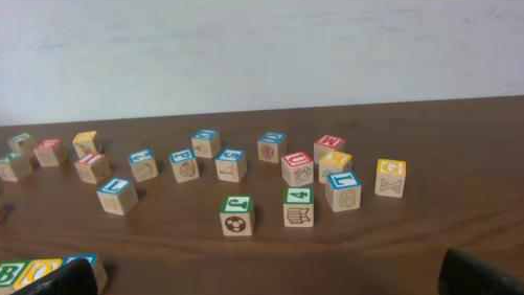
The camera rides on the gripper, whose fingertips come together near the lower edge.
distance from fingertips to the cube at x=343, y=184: 27.8 centimetres.
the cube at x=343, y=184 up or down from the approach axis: Down.
